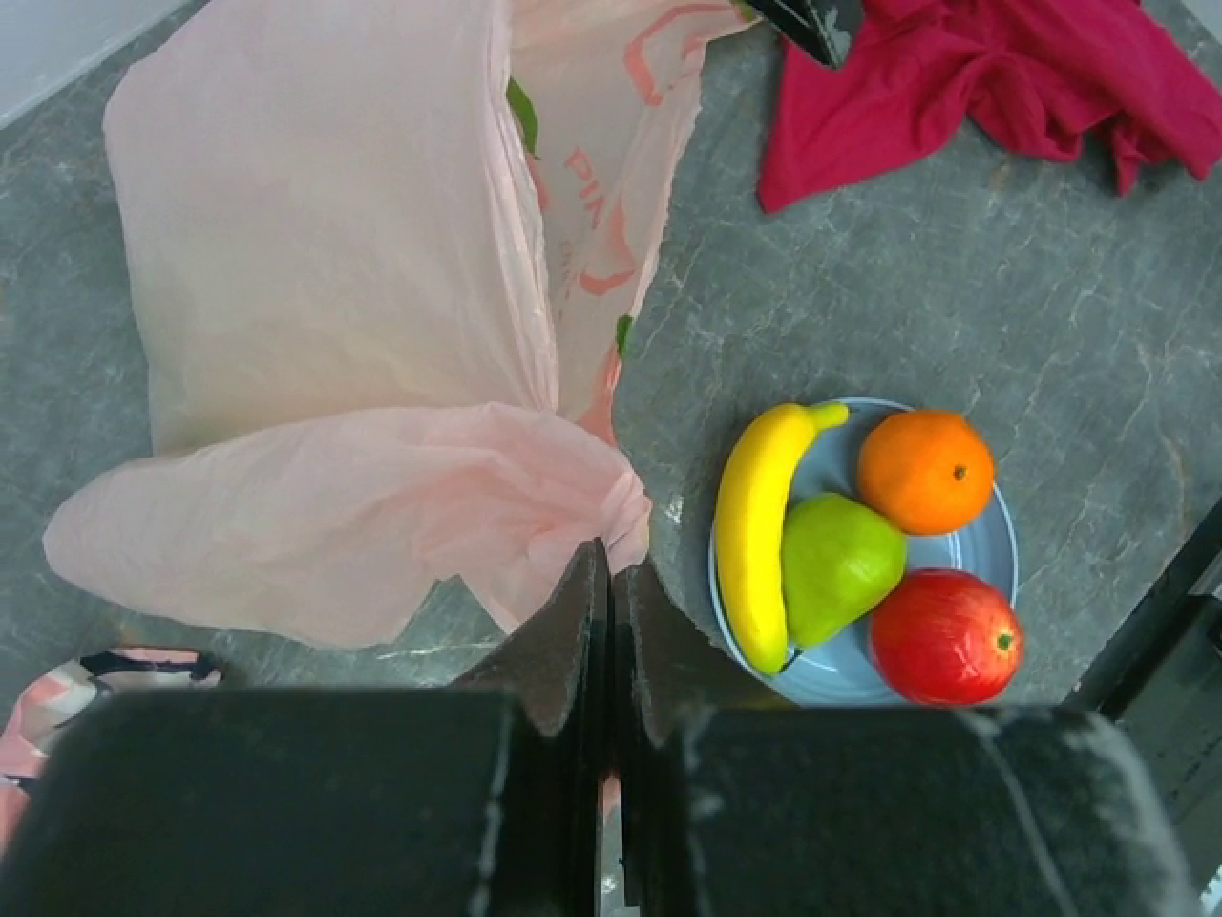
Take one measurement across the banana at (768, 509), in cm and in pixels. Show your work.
Physical size ≈ 13.5 cm
Edges: (735, 637), (795, 406)
Size in pixels = sqrt((795 - 735)^2 + (637 - 406)^2) = 239 px
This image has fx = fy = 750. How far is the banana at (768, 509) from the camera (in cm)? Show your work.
Distance = focal length * physical size / size in pixels = 750 * 13.5 / 239 = 42.4 cm
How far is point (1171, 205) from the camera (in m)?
0.549
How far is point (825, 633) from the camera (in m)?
0.425
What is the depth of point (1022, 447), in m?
0.505
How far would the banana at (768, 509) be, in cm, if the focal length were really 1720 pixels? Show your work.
Distance = focal length * physical size / size in pixels = 1720 * 13.5 / 239 = 97.2 cm
